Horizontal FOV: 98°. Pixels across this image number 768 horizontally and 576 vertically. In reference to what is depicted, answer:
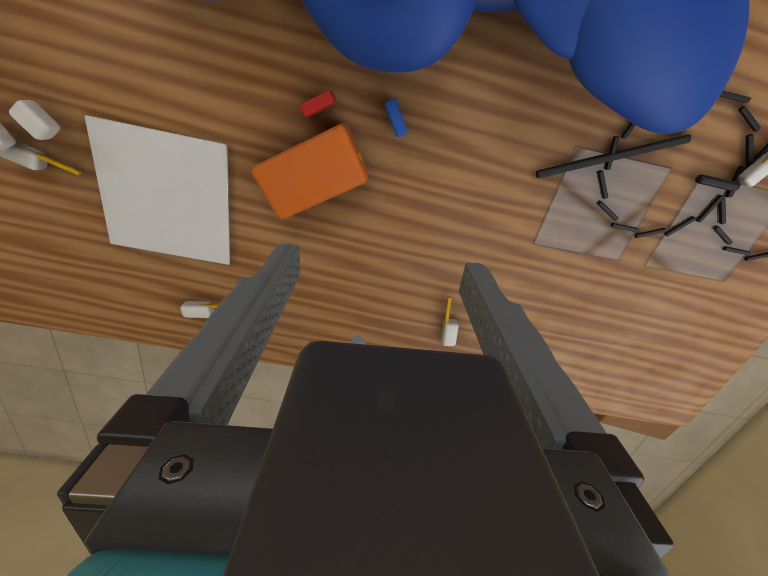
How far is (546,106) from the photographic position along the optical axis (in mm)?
285

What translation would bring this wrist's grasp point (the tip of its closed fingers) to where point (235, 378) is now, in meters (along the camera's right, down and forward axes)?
(-0.040, 0.035, -0.074)

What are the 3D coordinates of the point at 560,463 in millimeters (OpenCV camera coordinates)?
(32, 32, 61)

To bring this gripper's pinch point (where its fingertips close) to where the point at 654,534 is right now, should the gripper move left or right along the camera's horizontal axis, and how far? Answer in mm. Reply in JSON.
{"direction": "right", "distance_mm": 51}

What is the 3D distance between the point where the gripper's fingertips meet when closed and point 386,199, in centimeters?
17.3

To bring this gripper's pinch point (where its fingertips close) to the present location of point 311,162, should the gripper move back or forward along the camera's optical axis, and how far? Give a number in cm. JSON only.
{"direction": "forward", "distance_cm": 11.2}

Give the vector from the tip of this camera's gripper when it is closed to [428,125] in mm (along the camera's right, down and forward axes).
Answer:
(40, -132, 125)

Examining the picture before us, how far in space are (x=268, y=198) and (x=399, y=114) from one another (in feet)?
0.43

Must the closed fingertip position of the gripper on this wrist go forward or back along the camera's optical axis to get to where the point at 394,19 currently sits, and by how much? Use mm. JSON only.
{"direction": "forward", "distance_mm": 36}

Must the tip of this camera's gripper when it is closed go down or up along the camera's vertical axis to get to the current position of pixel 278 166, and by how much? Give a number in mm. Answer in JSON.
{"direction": "up", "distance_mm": 92}

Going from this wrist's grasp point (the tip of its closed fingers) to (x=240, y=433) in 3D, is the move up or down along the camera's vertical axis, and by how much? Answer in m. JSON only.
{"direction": "down", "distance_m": 0.035}

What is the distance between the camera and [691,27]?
18.8 cm

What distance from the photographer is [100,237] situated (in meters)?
0.34

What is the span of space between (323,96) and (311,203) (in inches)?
3.31

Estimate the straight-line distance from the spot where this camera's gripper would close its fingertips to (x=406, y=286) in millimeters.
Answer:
203

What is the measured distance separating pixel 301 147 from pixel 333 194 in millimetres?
45

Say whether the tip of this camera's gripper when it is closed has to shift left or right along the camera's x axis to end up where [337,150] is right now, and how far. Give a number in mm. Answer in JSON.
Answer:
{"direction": "left", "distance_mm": 37}

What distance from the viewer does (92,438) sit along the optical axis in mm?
1591

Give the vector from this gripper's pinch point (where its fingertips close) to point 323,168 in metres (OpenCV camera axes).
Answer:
(-0.050, -0.091, 0.114)

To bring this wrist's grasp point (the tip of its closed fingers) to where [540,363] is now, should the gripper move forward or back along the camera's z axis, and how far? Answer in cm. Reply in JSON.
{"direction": "back", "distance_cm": 6.7}
